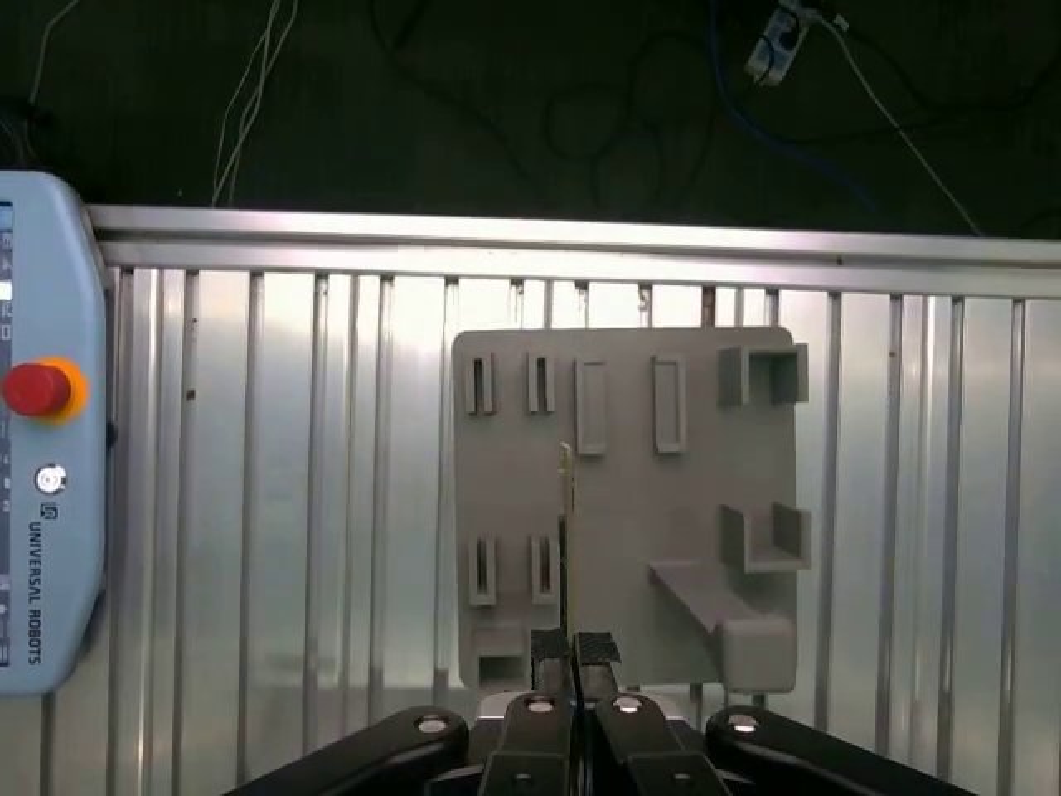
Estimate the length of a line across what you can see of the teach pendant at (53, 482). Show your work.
Real span ~ 28.9 cm
Edge pixels: (53, 176), (53, 689)
Apparent span = 689 - 176 = 513 px
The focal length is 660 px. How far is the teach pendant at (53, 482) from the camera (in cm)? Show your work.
Distance = focal length * real span / apparent span = 660 * 28.9 / 513 = 37.2 cm
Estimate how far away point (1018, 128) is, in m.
1.26
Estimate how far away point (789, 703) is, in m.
0.41
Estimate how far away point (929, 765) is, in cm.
40.9
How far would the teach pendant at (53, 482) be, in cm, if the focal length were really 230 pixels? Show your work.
Distance = focal length * real span / apparent span = 230 * 28.9 / 513 = 13.0 cm
